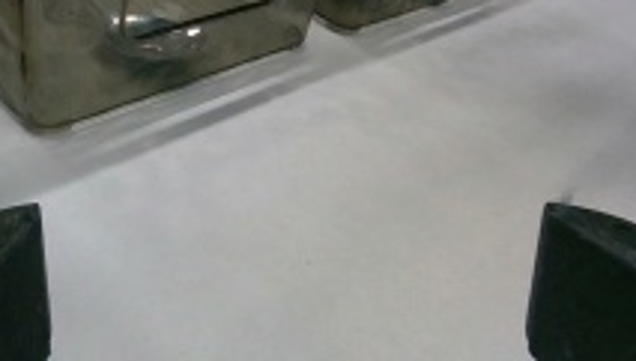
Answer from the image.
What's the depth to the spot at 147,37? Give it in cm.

Roughly 23.3 centimeters from the viewpoint.

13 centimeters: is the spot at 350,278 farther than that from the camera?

yes

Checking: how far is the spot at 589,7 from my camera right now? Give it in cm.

Roughly 45.5 centimeters.

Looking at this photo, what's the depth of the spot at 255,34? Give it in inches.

Its depth is about 11.2 inches.

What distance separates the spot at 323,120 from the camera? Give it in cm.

It's roughly 27.8 centimeters from the lens.

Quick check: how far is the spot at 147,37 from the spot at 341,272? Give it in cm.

I'd say 11.0 centimeters.

